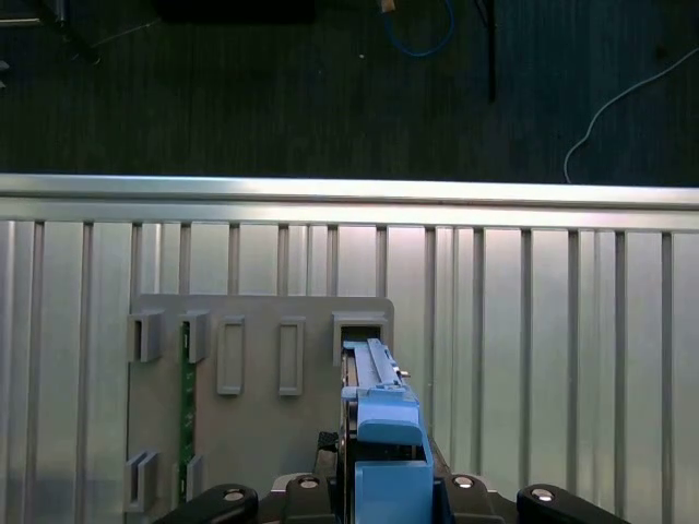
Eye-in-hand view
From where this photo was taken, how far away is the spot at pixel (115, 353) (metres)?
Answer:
0.342
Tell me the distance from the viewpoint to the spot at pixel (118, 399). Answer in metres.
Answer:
0.342
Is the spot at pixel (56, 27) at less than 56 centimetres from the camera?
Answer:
nope
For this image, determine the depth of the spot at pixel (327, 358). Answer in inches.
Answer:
13.3
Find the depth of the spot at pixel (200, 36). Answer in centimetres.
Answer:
118.0
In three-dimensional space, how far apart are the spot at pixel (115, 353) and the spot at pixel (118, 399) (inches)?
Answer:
1.4
